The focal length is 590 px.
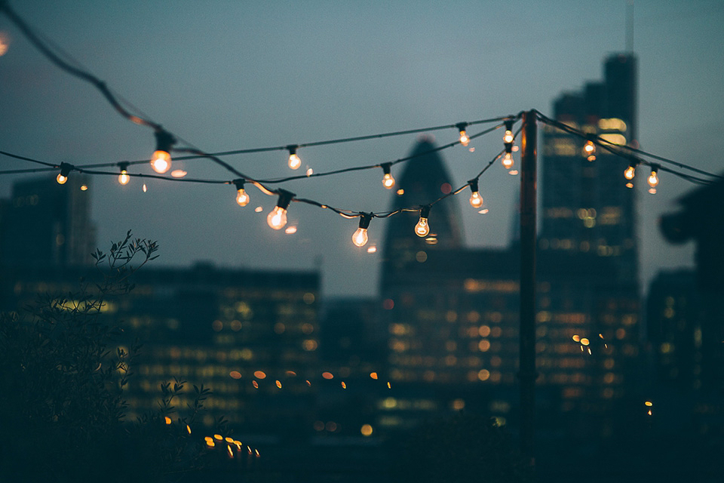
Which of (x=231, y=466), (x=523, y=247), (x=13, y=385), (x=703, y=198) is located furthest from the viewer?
(x=703, y=198)

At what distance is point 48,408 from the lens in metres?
6.89

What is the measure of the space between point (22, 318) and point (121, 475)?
2.68 metres

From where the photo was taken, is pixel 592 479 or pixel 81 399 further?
pixel 592 479

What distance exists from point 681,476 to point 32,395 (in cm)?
1091

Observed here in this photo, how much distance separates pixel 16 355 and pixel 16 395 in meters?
0.59

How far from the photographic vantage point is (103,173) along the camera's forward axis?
24.1 feet

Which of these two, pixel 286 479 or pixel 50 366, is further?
pixel 286 479

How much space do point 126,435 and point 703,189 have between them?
11.7 m

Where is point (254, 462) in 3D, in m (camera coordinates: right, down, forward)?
(-1.79, 3.68, 9.84)

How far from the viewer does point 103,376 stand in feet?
23.7

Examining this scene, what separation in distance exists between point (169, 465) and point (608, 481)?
7.34 meters

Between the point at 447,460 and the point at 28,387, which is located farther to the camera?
the point at 447,460

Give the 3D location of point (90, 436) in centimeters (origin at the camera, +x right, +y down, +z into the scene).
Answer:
(-317, 227, 687)

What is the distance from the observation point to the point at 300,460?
10.8 m

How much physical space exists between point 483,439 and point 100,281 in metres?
5.73

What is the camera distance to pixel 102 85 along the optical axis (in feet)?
14.0

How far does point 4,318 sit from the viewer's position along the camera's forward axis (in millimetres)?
7426

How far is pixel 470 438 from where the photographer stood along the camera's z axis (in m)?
8.42

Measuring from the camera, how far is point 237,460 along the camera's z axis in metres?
10.7

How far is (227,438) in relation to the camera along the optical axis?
7.46 meters

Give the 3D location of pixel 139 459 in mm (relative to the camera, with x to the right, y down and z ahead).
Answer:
(-2388, 2348, 6340)

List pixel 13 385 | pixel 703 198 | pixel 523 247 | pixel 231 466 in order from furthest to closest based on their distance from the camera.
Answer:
1. pixel 703 198
2. pixel 231 466
3. pixel 523 247
4. pixel 13 385
